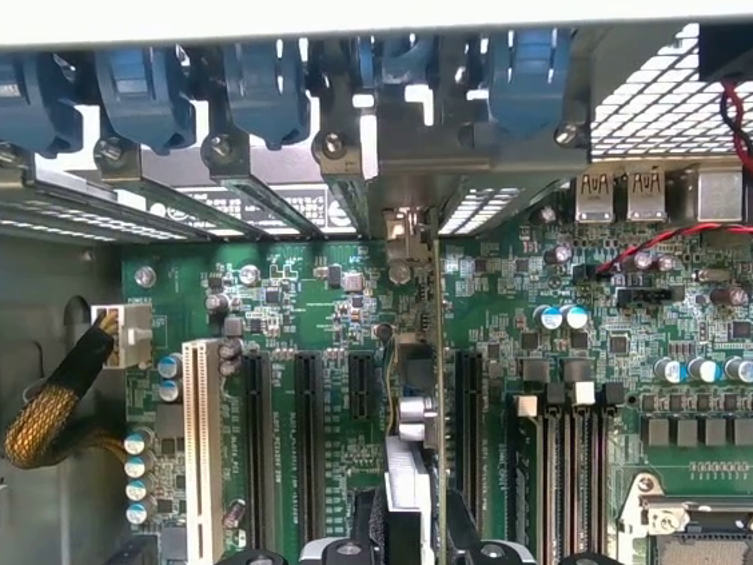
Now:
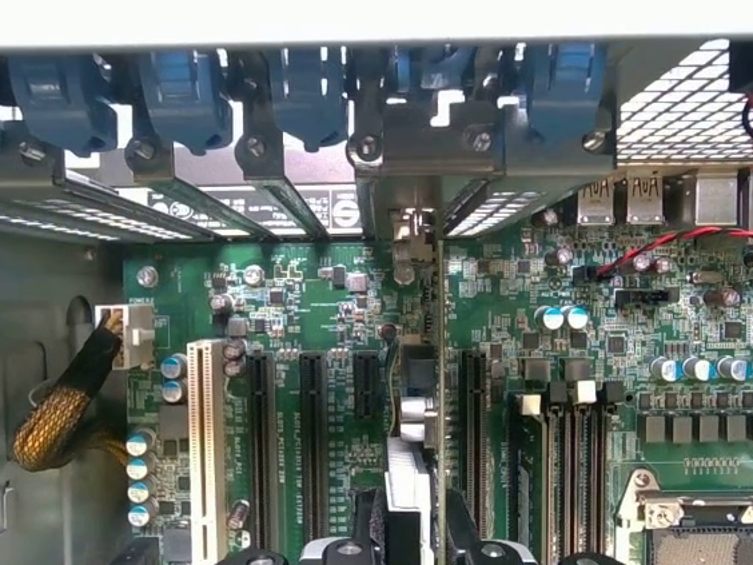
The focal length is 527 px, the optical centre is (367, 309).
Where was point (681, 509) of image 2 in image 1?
[686, 515]
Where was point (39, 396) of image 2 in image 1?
[31, 394]
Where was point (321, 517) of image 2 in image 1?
[316, 518]
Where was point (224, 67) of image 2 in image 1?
[186, 66]
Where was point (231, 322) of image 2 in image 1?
[227, 322]
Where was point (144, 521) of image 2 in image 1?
[142, 519]
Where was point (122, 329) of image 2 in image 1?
[117, 328]
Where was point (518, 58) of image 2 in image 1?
[483, 50]
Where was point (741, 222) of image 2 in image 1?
[747, 218]
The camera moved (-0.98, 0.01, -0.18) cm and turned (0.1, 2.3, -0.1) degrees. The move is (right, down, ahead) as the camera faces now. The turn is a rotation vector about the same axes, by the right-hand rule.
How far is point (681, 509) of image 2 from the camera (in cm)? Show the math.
Same point in image 1: (686, 515)
Lens distortion: small
With the camera's turn undone = (686, 515) rotated by (-0.1, -2.3, 0.1) degrees = (658, 512)
Disparity in x = 658 - 681 = -23 px
Pixels from centre = 658 - 367 = 291 px
Depth = (focal length * move right - pixels from centre * move ahead) / disparity = (527 * (-0.98) - 291 * (-0.18)) / (-23) = (-516.46 - (-52.38)) / (-23) = -464.08 / (-23) = 20.2 cm
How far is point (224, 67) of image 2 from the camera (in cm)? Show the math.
Same point in image 1: (186, 66)
Lens distortion: small
With the camera's turn undone = (186, 66) rotated by (-0.1, -2.3, 0.1) degrees = (163, 63)
Disparity in x = 163 - 224 = -61 px
Pixels from centre = 163 - 367 = -204 px
Depth = (focal length * move right - pixels from centre * move ahead) / disparity = (527 * (-0.98) - (-204) * (-0.18)) / (-61) = (-516.46 - 36.72) / (-61) = -553.18 / (-61) = 9.1 cm
